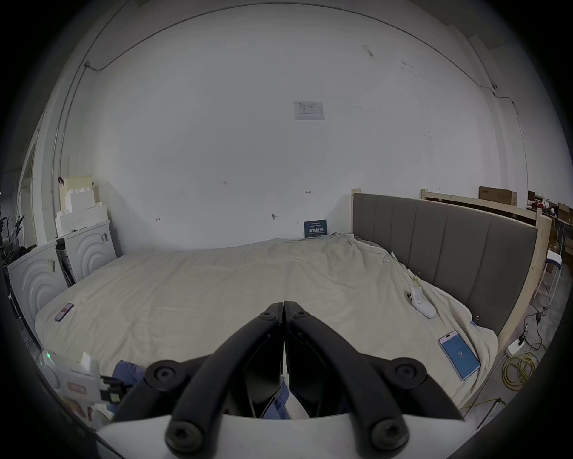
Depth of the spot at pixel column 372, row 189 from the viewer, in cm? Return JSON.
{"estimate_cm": 122.5}
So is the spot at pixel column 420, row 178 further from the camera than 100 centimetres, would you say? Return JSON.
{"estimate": true}
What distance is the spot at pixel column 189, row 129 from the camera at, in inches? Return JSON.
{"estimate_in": 39.5}
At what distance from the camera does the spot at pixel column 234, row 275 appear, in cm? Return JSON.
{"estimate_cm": 72.9}
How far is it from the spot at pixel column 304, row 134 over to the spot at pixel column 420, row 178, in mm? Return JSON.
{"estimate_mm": 1161}
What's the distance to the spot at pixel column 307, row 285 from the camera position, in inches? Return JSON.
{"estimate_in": 23.8}
